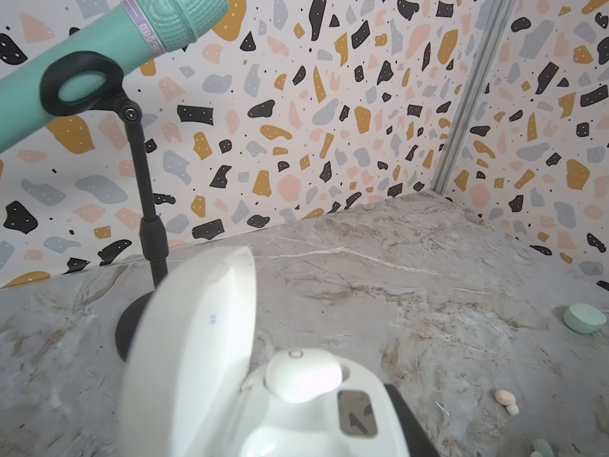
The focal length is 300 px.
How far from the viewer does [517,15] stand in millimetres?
666

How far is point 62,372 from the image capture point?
0.33 meters

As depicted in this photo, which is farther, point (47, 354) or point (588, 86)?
point (588, 86)

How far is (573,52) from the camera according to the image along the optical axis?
0.61 m

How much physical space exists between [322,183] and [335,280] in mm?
242

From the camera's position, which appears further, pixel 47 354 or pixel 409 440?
pixel 47 354

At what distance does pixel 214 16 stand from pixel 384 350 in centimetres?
38.6

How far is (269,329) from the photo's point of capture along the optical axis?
405mm

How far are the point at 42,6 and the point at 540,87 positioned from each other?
866 mm

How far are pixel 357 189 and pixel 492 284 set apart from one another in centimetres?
34.4

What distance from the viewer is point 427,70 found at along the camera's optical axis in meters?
0.67

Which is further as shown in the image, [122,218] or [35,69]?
[122,218]

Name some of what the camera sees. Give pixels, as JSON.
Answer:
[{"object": "white charging case", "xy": [287, 445]}]

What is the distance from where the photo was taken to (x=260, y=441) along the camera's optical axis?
2.54 inches

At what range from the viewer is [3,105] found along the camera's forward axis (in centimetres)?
20.5

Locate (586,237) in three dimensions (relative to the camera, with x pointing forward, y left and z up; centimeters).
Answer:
(63.8, -61.5, -1.8)

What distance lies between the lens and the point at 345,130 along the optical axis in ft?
2.06

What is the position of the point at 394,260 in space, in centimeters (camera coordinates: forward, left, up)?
(56.4, -17.0, -5.7)
